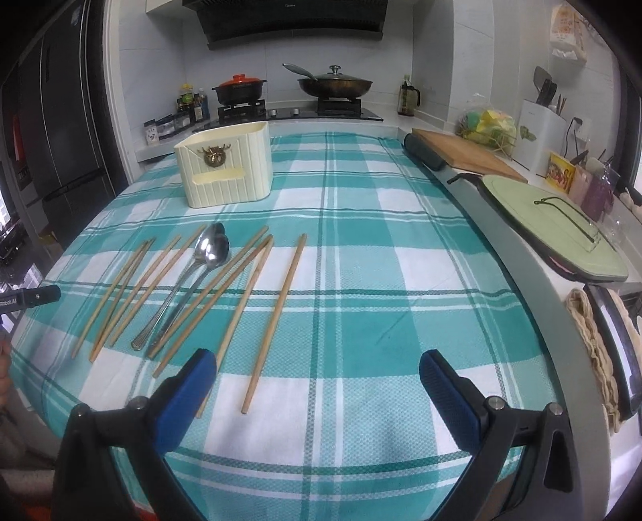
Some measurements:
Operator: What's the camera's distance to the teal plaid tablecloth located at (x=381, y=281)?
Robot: Estimated at 264 mm.
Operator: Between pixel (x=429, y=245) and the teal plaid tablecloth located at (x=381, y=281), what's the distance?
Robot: They're about 106 mm apart.
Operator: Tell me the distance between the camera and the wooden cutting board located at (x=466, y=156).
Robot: It's about 402 mm away.
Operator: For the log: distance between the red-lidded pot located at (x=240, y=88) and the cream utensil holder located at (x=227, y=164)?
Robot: 738 mm
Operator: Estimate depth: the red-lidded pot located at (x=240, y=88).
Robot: The red-lidded pot located at (x=240, y=88) sits about 755 mm away.
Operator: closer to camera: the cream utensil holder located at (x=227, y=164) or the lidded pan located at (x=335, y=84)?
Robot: The nearer one is the cream utensil holder.
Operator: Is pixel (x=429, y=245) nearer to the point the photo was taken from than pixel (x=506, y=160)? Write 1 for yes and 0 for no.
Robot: 1
